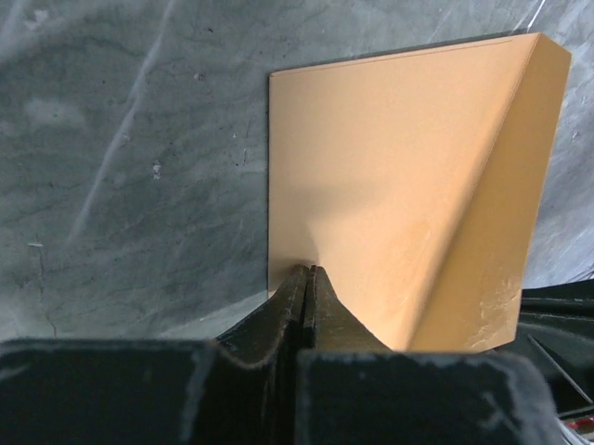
Which of the spot at pixel <479, 100> or the spot at pixel <378, 294> is the shorter distance from the camera?
Answer: spot at pixel <479, 100>
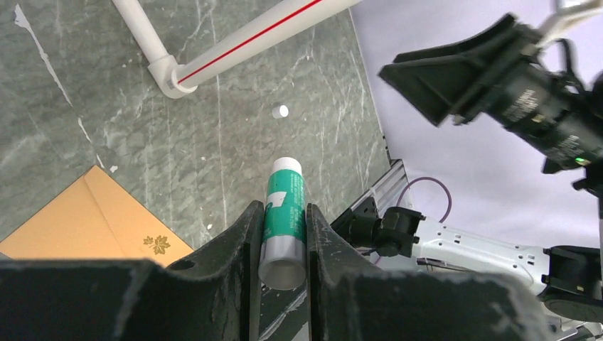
Which of the spot at pixel <411, 183> or the spot at pixel <131, 61> is the shorter distance from the camera?
Answer: spot at pixel <131, 61>
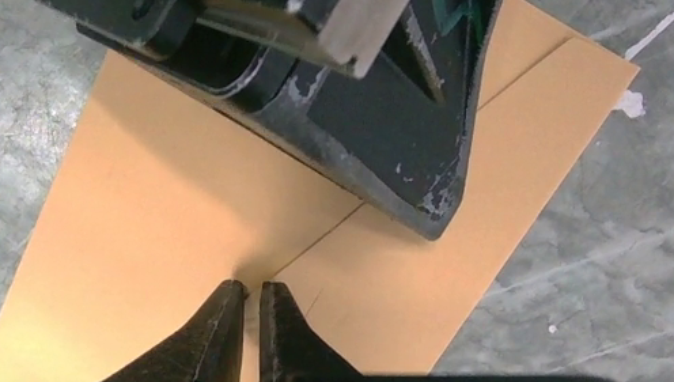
Which of the spot at pixel <570, 135> or the spot at pixel <305, 331> is the shorter distance from the camera?
Answer: spot at pixel <305, 331>
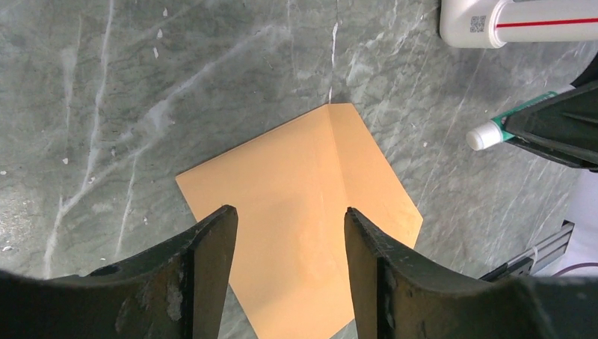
Which of the spot at pixel <16, 217> or the spot at pixel <463, 25> is the shorter distance from the camera?
Answer: spot at pixel <16, 217>
